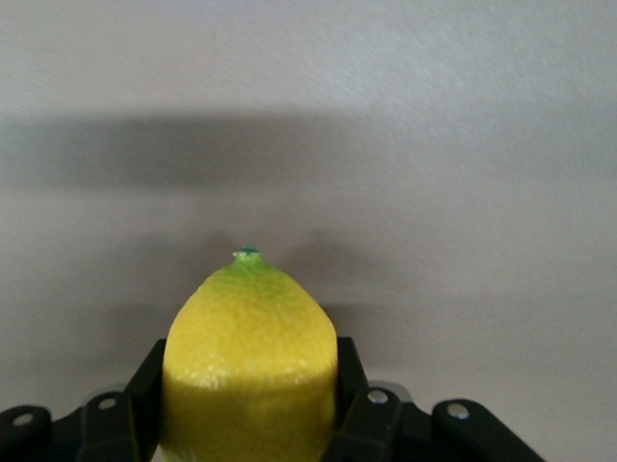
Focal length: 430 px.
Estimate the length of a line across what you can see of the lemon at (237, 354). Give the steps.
Actual size ~ 5.1 cm
Endpoints: (165, 352), (337, 357)
Size in the image = sqrt((337 - 165)**2 + (357 - 352)**2) = 172 px
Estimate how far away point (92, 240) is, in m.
0.175
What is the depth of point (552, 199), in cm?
16.3
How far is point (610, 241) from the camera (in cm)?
16.5
